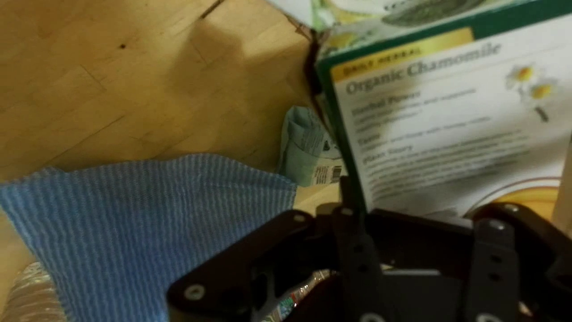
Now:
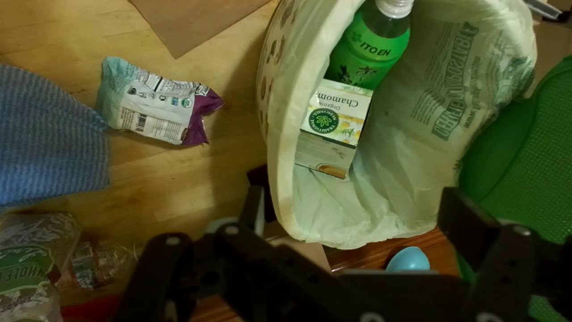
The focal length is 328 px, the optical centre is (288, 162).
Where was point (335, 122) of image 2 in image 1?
out of view
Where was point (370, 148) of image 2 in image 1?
out of view
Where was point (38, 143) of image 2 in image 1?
[224, 219]
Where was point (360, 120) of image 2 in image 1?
out of view
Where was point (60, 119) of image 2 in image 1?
[242, 191]
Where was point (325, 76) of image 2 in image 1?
out of view
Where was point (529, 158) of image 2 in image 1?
out of view
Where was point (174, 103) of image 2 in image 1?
hidden
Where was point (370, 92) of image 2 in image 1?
out of view
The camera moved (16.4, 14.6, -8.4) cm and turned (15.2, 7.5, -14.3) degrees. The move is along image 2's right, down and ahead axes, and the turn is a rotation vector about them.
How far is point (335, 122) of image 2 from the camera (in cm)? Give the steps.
Match in image 1: out of view, so can't triangulate
Depth: about 33.2 cm
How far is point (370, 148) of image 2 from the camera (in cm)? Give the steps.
Match in image 1: out of view, so can't triangulate
Depth: about 40.4 cm
